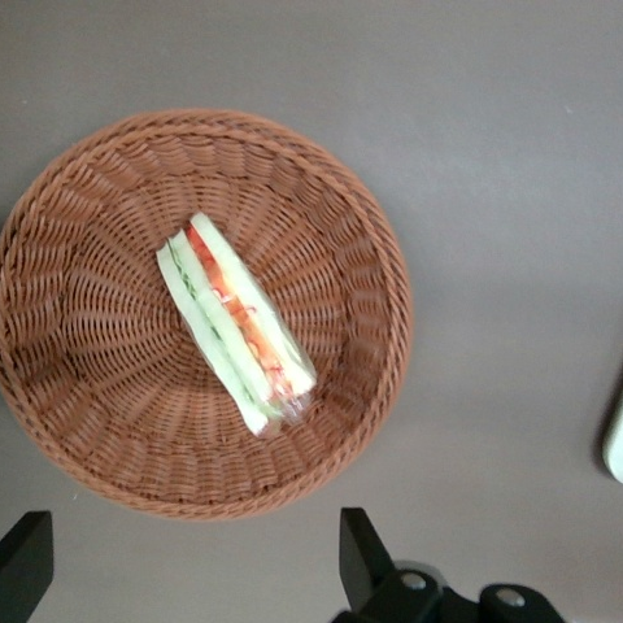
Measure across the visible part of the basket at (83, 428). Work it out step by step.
Actual span ≈ 29.1 cm
Edge pixels: (198, 110), (198, 519)
Span in the image = 519 - 110 = 409 px
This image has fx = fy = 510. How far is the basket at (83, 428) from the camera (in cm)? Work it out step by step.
Depth = focal length · actual span / span in the image = 510 · 29.1 / 409 = 36.3 cm
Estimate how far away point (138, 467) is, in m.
0.396
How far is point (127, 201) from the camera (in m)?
0.361
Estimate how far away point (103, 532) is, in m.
0.440
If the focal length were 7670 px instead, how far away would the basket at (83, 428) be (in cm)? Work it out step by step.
Depth = focal length · actual span / span in the image = 7670 · 29.1 / 409 = 545.7 cm
